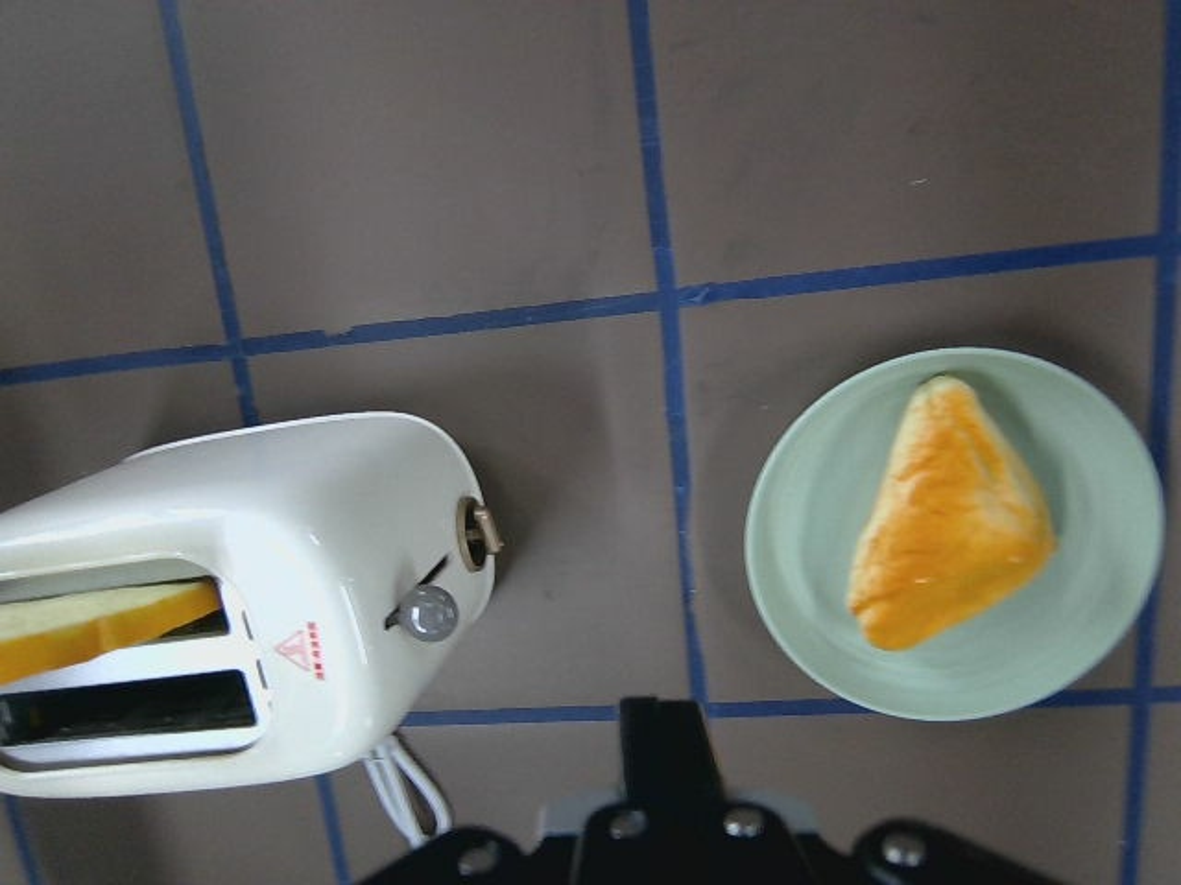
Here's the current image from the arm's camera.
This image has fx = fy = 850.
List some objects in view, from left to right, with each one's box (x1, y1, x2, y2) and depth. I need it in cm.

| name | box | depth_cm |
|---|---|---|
| yellow bread slice | [0, 579, 220, 684] | 28.8 |
| white toaster | [0, 413, 500, 796] | 33.6 |
| light green plate | [746, 348, 1164, 721] | 44.9 |
| yellow bread slice | [847, 376, 1056, 651] | 40.4 |

